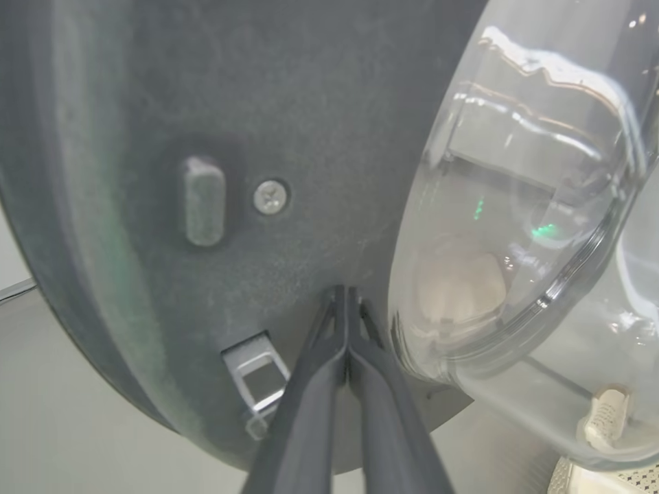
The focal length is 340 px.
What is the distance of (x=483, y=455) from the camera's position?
45.0 centimetres

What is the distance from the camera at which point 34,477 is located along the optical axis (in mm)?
453

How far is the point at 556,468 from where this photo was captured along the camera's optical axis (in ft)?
1.414

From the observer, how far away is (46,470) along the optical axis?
0.458 m

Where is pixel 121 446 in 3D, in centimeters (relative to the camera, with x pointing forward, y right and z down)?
(47.7, -28.7, 27.6)

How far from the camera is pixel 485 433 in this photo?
47.2 cm

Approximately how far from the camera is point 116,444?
0.477 meters

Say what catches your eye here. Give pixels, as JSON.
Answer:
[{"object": "metal latch", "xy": [256, 373]}, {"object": "dark grey inner ring", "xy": [119, 172]}]

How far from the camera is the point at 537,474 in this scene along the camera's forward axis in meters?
0.429

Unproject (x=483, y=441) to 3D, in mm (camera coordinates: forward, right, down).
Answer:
(465, 218, 277)

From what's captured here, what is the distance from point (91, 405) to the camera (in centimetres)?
52.4
